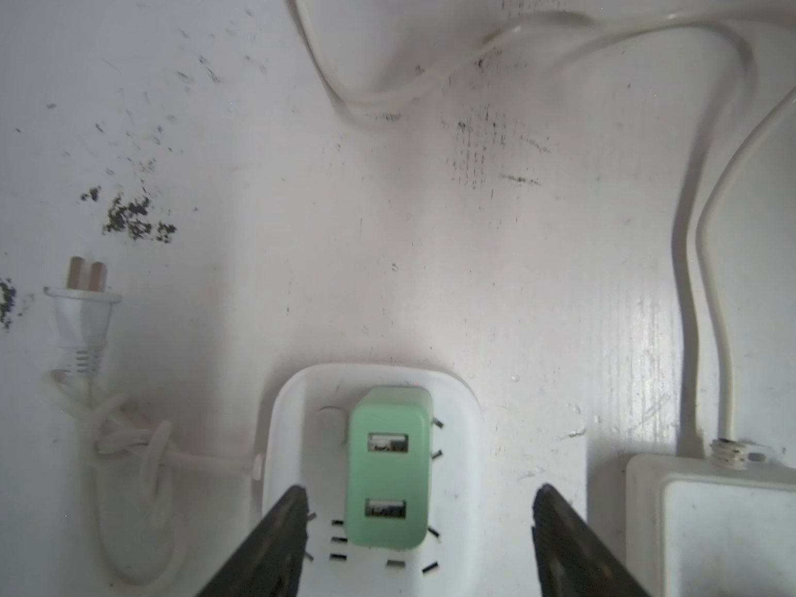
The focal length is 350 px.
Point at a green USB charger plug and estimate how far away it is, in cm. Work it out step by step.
Position in the image: (388, 491)
Endpoints: (348, 465), (430, 469)
Size in the image = √((430 − 348)² + (469 − 465)²) = 82 px
Actual size ≈ 2.5 cm
Distance from the camera = focal length × actual size ÷ size in the image = 350 × 2.5 ÷ 82 = 10.7 cm
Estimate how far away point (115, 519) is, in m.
0.19
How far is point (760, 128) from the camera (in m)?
0.18
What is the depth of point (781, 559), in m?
0.13
